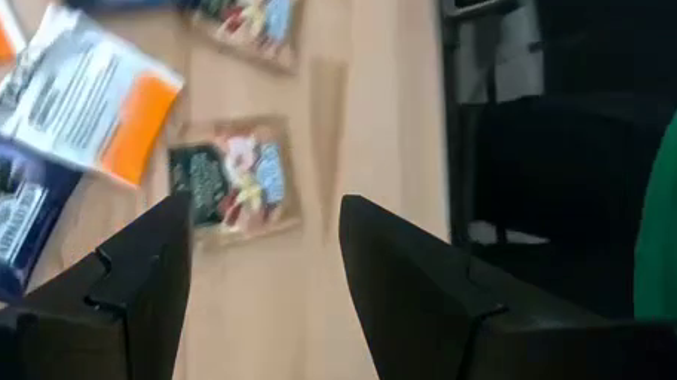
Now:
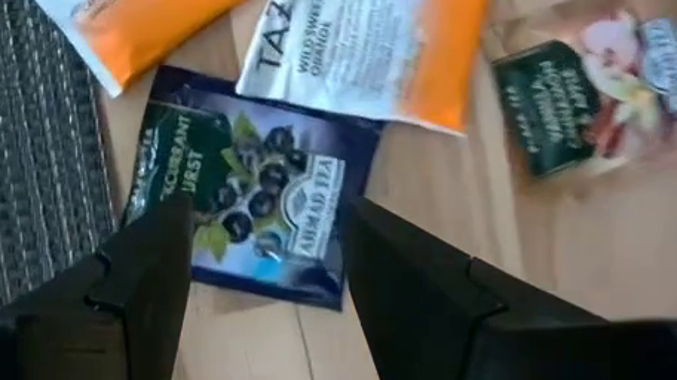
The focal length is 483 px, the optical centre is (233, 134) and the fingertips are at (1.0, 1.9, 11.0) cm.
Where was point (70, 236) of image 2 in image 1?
out of view
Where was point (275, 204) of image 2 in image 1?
out of view
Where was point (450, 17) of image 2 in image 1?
[144, 109]
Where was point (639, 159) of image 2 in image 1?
[247, 229]
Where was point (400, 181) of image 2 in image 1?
[87, 214]
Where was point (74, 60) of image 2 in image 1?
out of view
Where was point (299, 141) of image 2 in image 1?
[15, 169]
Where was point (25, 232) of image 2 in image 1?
out of view
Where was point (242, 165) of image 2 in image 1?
out of view
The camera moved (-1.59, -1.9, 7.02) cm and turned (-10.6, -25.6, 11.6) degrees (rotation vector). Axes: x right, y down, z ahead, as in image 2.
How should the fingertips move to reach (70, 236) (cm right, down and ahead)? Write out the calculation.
Match in image 1: out of view, so can't triangulate
Depth by eye ≈ 14.8 cm
Right of the camera = (x − centre x) × depth ÷ focal length = (70 − 233) × 14.8 ÷ 483 = -5.0 cm
Down from the camera = (y − centre y) × depth ÷ focal length = (236 − 134) × 14.8 ÷ 483 = 3.1 cm
Offset = (right, down, depth) − fingertips = (-5.0, 3.1, 14.8) − (1.0, 1.9, 11.0) = (-6.0, 1.2, 3.8) cm
Would the fingertips close on that exact spot? no
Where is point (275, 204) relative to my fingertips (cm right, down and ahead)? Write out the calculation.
Match in image 1: out of view, so can't triangulate
Depth by eye ≈ 15.3 cm
Right of the camera = (x − centre x) × depth ÷ focal length = (275 − 233) × 15.3 ÷ 483 = 1.3 cm
Down from the camera = (y − centre y) × depth ÷ focal length = (204 − 134) × 15.3 ÷ 483 = 2.2 cm
Offset = (right, down, depth) − fingertips = (1.3, 2.2, 15.3) − (1.0, 1.9, 11.0) = (0.3, 0.3, 4.3) cm
Would the fingertips close on that exact spot? no
